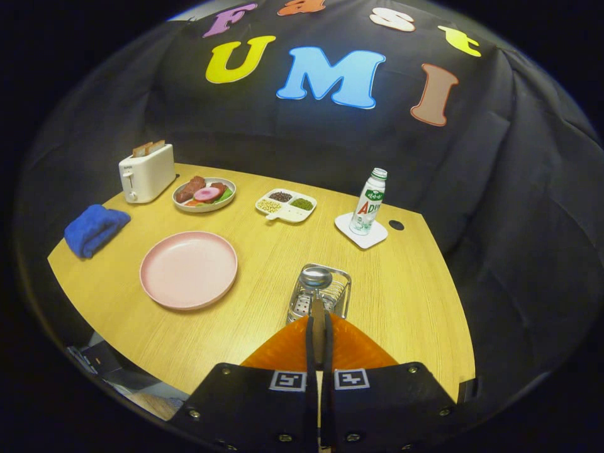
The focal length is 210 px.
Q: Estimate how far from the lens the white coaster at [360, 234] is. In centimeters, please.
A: Estimated at 55.7 centimeters.
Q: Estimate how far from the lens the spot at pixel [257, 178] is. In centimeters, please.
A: Estimated at 82.2 centimeters.
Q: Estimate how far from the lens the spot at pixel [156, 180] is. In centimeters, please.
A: Estimated at 56.5 centimeters.
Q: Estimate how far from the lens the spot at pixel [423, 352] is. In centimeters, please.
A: Estimated at 25.0 centimeters.
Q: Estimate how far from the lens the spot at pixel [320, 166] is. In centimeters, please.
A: Estimated at 76.4 centimeters.
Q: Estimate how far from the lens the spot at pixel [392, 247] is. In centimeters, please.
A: Estimated at 54.1 centimeters.
